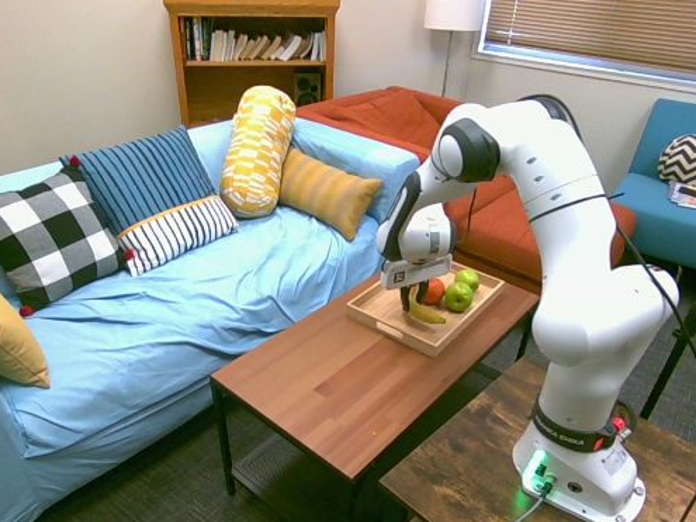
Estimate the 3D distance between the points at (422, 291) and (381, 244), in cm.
27.5
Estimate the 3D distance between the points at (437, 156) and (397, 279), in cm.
40.7
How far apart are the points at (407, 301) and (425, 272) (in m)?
0.10
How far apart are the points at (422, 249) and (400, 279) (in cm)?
18.1
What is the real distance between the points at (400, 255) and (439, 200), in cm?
17.5
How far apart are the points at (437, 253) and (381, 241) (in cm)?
13.1
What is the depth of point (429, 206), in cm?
112.2
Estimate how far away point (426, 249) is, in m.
1.25
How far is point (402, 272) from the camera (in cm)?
140.8
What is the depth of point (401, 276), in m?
1.41
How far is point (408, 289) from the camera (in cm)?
145.6
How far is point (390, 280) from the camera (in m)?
1.40
